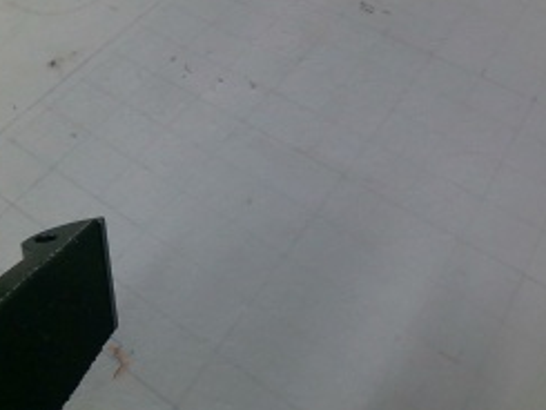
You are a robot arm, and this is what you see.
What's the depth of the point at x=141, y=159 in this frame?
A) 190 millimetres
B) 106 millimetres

A)

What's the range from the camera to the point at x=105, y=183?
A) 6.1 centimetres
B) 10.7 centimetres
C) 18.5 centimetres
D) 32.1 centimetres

C)

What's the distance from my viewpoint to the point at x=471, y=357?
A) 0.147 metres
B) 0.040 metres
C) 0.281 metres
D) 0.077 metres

A)

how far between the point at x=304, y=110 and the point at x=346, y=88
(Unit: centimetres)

2.3 centimetres

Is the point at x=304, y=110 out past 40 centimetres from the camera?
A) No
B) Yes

A)

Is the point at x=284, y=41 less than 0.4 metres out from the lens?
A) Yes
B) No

A)

